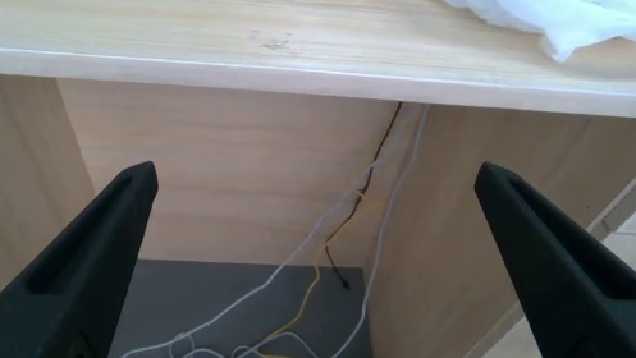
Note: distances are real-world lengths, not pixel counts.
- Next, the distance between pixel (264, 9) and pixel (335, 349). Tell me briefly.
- Roughly 94.5 cm in a straight line.
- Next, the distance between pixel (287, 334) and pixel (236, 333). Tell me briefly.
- Roughly 13.4 cm in a straight line.
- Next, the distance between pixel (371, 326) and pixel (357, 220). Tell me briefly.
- Roughly 29.5 cm in a straight line.
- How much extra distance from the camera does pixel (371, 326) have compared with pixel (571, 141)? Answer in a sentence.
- It's 66.2 cm farther away.
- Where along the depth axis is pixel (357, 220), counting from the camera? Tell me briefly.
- About 109.9 cm.
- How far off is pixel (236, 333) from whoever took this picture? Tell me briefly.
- 106.7 cm.
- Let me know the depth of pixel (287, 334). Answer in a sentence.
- It's roughly 108.6 cm from the lens.
